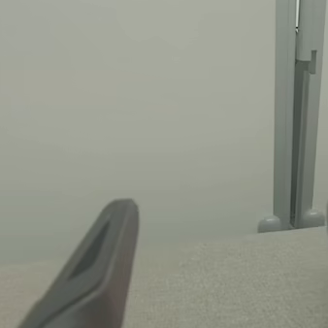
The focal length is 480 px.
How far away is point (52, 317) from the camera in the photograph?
76 mm

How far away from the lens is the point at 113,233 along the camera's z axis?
0.309 feet

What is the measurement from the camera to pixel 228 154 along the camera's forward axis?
2.278 feet

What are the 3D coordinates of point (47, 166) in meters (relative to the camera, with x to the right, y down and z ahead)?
(-0.155, 0.003, 0.685)

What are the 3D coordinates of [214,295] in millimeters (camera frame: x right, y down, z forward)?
(38, 98, 362)

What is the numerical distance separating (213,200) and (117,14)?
0.294 meters

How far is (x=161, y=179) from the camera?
70.1cm

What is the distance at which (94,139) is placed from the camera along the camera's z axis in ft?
2.212

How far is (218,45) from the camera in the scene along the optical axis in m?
0.635

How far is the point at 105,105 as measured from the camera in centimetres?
65.7

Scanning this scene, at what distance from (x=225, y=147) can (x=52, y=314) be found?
0.624 m

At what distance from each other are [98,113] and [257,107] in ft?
0.712

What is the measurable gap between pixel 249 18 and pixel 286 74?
95mm

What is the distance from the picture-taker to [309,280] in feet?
1.196

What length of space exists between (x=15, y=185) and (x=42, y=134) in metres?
0.083

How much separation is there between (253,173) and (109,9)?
302 millimetres

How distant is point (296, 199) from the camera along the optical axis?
73.6cm

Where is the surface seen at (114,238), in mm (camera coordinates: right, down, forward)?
(-9, 14, 92)
